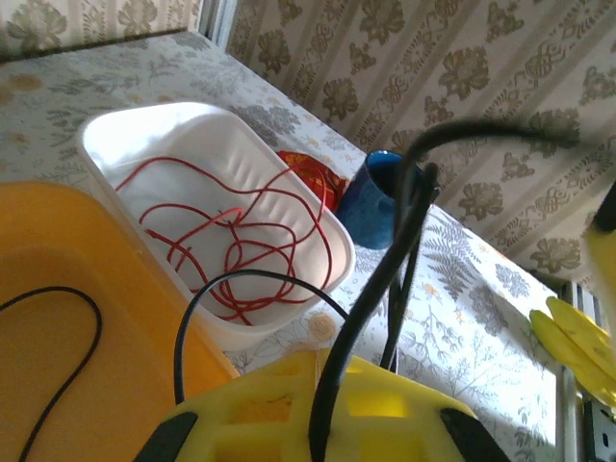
Q1. Pick the farther one: the yellow tray at pixel column 58, row 242 or the spot at pixel column 32, row 347.
A1. the yellow tray at pixel column 58, row 242

Q2. Give me the depth of the spot at pixel column 109, row 217.
A2. 26.4 cm

Q3. Please estimate how far the white tray at pixel column 124, row 130 lies from the yellow tray at pixel column 58, row 242.
A3. 11.8 cm

Q4. Give the depth of the spot at pixel column 375, row 215 relative to the camera.
A4. 40.2 cm

Q5. How far does the camera sit from the spot at pixel column 199, row 85?
A5. 52.2 cm

Q6. depth from camera for the white tray at pixel column 124, row 130
A6. 34.5 cm

